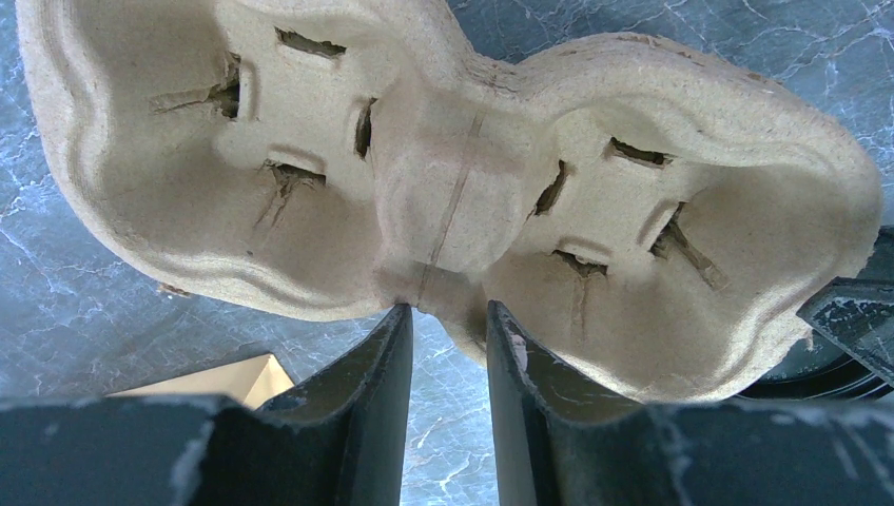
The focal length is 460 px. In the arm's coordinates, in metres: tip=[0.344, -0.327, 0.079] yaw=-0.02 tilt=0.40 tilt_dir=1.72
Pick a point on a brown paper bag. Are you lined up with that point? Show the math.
Brown paper bag: at (252, 380)
Where the gripper would land: (448, 311)
Offset right in the image ≈ -0.110 m
Offset up in the image ≈ -0.085 m
Image right, in the arm's axes = (cos(yaw), sin(yaw)) = (cos(-0.02), sin(-0.02)) = (1.000, -0.020)
Image up, in the arm's axes = (-sin(yaw), cos(yaw)) = (0.020, 1.000)
Move = offset right × image right + offset up × image up = -0.110 × (1.000, -0.020) + (-0.085) × (0.020, 1.000) = (-0.112, -0.083) m
Target = tip + move = (0.344, -0.327) + (-0.112, -0.083) = (0.232, -0.410) m
Distance to move = √((-0.112)² + (-0.083)²) = 0.139 m
Lined up (within 0.02 m)? 0.139 ≥ 0.02, so no
